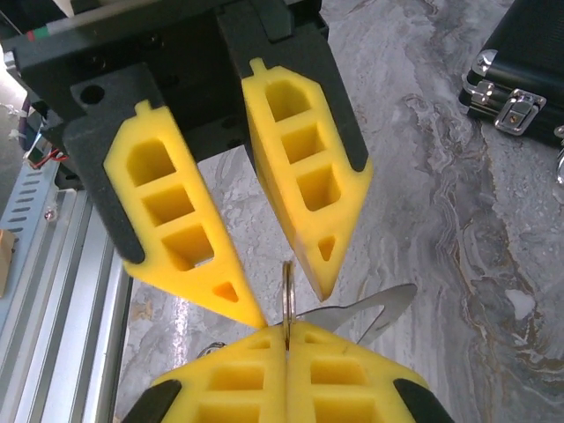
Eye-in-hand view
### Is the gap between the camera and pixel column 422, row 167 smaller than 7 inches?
no

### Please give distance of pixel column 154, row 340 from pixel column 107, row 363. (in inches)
1.5 inches

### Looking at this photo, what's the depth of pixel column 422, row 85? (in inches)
14.4 inches

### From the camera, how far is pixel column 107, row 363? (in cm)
25.0 centimetres

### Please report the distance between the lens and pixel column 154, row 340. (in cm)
25.3 centimetres

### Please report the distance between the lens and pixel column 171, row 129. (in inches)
3.4 inches

